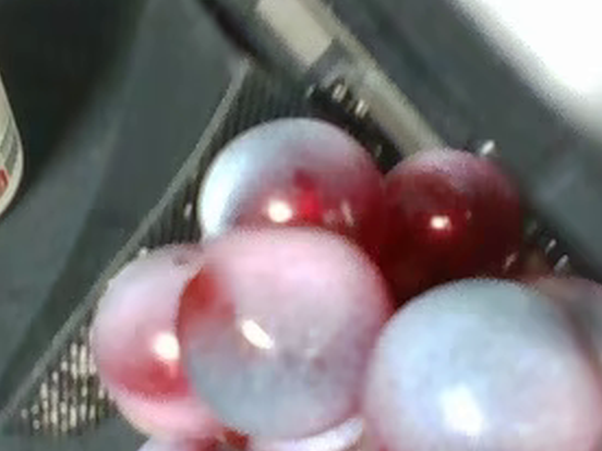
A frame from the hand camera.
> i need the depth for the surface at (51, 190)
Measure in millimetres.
around 431 mm
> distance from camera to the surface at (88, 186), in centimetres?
around 43.3 cm
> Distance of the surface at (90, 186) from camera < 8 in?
no
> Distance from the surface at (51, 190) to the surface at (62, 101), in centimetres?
around 3.2 cm
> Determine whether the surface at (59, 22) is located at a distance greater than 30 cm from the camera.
yes
